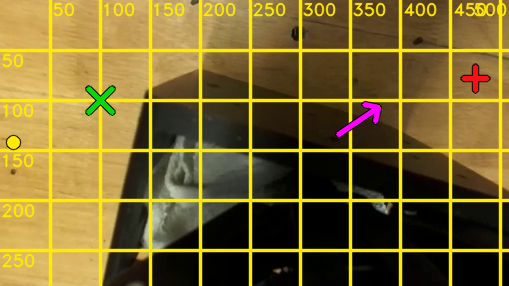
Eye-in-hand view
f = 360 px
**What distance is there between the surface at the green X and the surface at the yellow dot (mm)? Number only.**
73

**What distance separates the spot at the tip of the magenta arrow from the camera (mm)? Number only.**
250

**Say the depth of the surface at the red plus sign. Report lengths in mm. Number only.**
245

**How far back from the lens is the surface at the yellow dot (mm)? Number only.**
256

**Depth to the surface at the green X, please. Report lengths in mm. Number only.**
248

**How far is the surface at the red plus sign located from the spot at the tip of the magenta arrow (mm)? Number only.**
64

